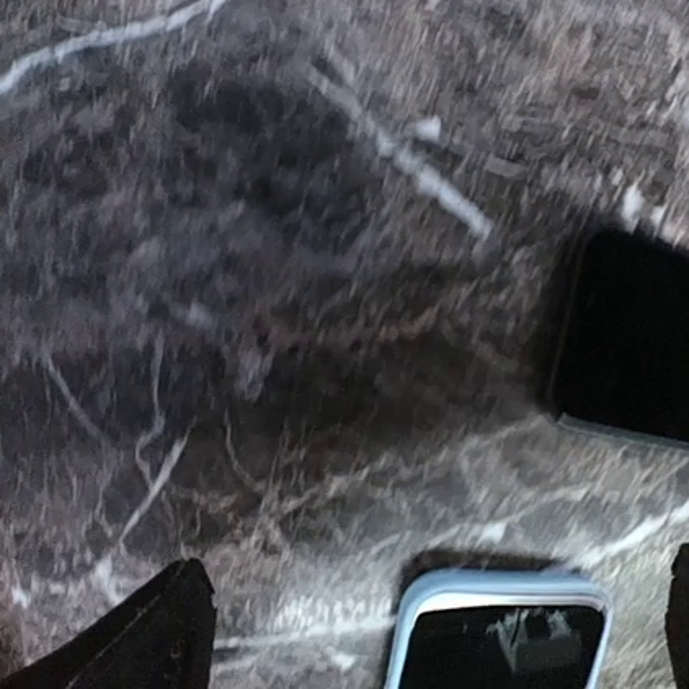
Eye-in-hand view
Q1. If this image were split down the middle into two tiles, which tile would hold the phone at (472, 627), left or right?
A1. Right

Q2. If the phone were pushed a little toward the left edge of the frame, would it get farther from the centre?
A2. No

